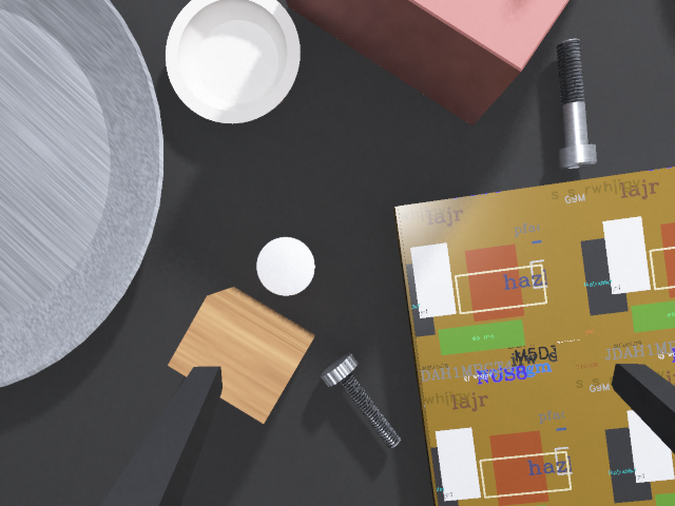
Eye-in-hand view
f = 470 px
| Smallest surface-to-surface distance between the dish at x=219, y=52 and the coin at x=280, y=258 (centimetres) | 4.5 |
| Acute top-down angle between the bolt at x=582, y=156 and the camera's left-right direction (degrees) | 85 |
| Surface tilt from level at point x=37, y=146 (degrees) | 0 |
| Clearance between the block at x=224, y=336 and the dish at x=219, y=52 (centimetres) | 6.2 |
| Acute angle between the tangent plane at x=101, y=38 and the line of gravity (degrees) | 66 |
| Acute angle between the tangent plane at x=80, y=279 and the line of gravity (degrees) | 69 |
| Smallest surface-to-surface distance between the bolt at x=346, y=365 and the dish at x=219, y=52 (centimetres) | 9.5 |
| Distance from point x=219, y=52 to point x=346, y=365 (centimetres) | 12.9 |
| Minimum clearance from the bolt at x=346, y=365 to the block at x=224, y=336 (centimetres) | 0.9 |
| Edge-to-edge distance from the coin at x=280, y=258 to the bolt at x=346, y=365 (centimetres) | 3.0 |
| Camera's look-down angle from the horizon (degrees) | 86 |
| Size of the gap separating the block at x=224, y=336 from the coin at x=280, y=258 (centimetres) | 0.6 |
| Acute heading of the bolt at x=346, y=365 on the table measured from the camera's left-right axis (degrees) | 53 |
